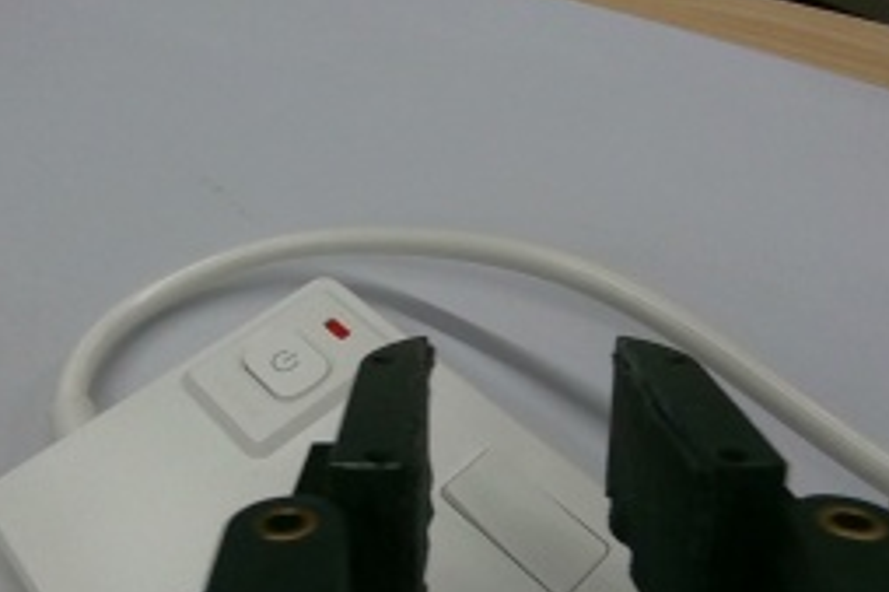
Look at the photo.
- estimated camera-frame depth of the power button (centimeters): 16
